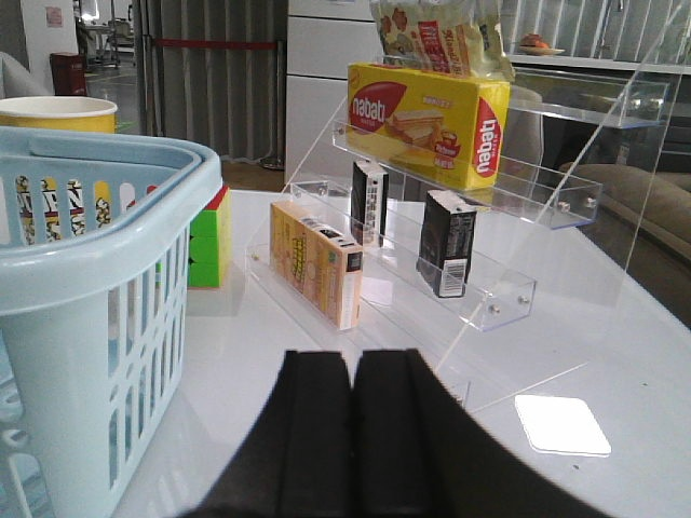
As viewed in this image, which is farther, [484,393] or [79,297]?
[484,393]

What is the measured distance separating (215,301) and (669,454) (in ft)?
1.354

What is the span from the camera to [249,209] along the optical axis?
2.683 ft

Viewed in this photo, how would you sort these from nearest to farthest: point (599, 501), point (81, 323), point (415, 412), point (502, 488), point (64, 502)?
point (502, 488)
point (415, 412)
point (81, 323)
point (64, 502)
point (599, 501)

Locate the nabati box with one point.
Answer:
(433, 120)

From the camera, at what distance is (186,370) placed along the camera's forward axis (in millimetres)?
440

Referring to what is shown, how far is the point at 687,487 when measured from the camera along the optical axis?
357 mm

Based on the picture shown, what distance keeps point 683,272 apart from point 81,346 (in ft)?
3.832

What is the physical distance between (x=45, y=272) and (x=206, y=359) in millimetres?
279

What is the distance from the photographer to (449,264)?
41.1 cm

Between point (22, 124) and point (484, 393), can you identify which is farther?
point (22, 124)

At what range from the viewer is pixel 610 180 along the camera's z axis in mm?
405

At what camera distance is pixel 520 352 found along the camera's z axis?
0.500m

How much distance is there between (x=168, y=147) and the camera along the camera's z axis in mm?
378

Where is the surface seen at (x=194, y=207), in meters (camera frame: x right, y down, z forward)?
(-0.081, -0.021, 0.293)

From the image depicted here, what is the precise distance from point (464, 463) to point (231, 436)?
1.076ft

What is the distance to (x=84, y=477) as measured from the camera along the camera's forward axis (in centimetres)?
26.7

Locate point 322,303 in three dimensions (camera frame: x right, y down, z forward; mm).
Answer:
(-19, 56, 519)
